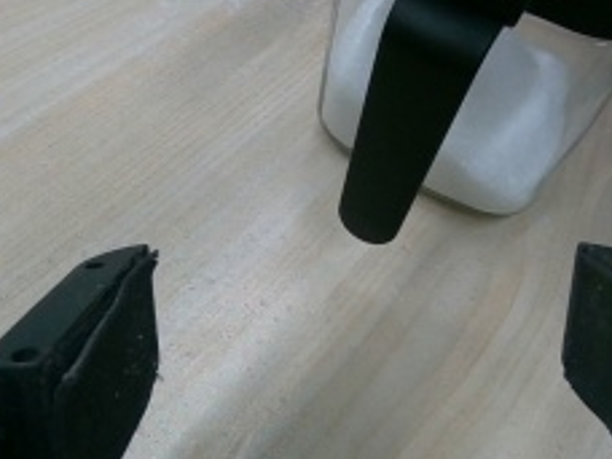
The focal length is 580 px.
(1) So how far away from us is the point at (x=599, y=293) in this picture in inches?
Solution: 3.4 inches.
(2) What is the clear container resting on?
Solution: A light wooden surface
(3) How far off is the container located at (x=481, y=143) from whoever took this picture in inches?
Solution: 6.0 inches.
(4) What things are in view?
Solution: Clear container with a black part, wooden surface, black gripper fingers
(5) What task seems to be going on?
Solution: The gripper seems to be reaching toward a clear container with a black handle-like part, perhaps to grasp it.
